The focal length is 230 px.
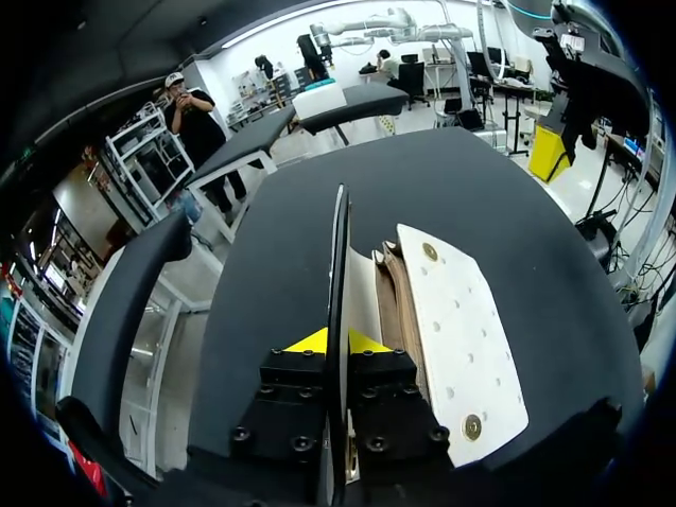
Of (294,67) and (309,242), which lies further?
(294,67)

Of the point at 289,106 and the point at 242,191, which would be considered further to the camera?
the point at 242,191

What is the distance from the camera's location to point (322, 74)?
3.321m

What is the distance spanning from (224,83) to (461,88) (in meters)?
5.360

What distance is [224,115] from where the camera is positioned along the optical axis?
4241mm

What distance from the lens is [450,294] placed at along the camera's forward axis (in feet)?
0.550

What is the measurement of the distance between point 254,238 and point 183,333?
4.966 ft

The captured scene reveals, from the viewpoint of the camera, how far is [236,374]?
0.884 ft

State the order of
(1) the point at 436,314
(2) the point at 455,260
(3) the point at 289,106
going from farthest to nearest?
(3) the point at 289,106 → (2) the point at 455,260 → (1) the point at 436,314

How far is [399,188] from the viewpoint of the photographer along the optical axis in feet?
1.437

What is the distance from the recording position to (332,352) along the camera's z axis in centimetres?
8.4

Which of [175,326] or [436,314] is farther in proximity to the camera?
[175,326]

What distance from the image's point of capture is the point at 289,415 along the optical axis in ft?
0.192

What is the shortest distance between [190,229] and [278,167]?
2.344 meters

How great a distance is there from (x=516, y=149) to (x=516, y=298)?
2383 millimetres

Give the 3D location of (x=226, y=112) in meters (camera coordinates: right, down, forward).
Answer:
(-2.775, -3.494, 4.286)

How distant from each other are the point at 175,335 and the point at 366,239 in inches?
72.28

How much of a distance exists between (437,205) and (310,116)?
4.143ft

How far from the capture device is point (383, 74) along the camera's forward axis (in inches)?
139.62

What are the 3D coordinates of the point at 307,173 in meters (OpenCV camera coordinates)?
(-0.090, -0.233, 0.623)

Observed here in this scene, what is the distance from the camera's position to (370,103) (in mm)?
1152

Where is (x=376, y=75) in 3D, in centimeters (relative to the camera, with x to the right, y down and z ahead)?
(81.2, -375.0, 360.4)

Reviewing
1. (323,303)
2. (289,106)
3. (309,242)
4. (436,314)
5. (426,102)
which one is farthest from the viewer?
(426,102)
